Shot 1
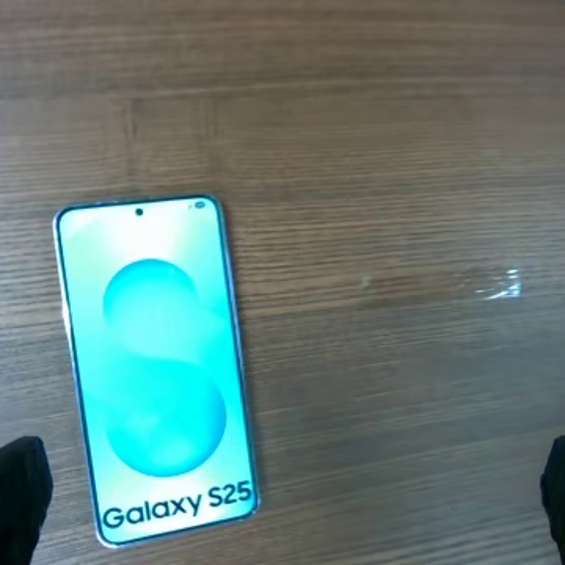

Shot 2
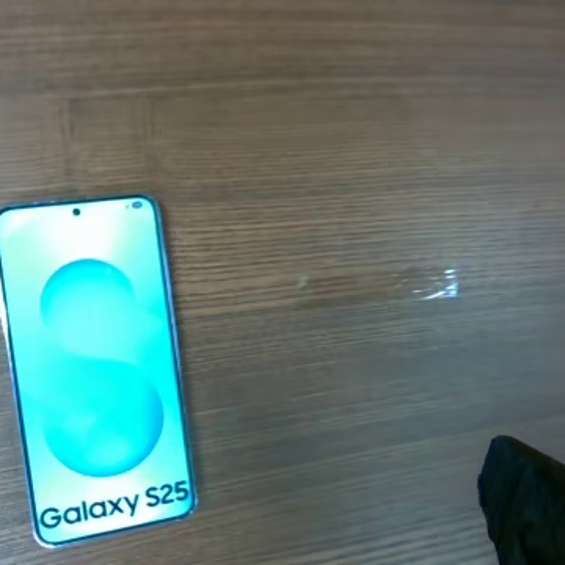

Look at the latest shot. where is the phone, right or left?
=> left
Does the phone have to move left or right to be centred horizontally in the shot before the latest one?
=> right
